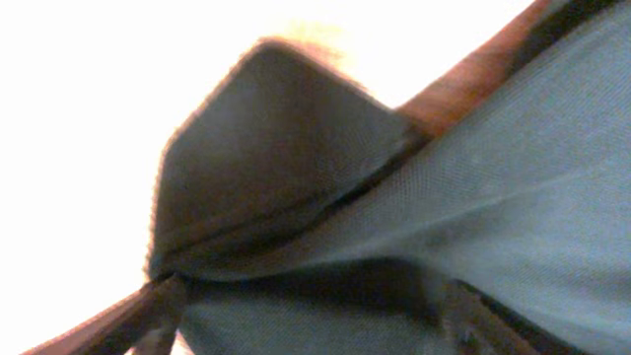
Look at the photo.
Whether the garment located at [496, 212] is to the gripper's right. yes
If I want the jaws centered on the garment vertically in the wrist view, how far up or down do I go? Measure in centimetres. up by 1.5 centimetres
